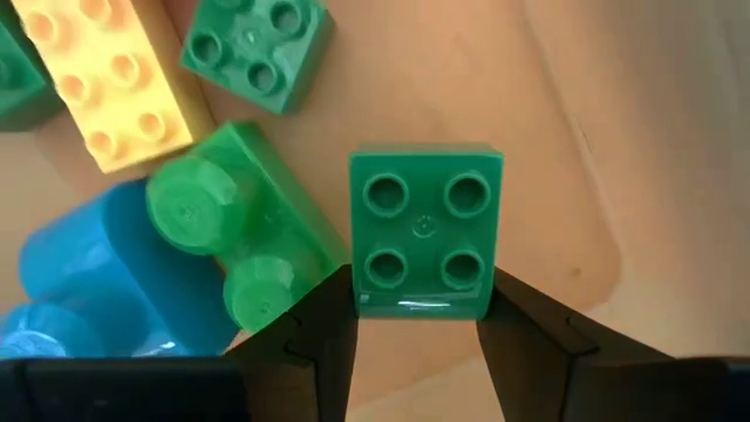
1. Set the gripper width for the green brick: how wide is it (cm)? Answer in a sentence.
To fit around the green brick, the fingers should spread 3.1 centimeters.
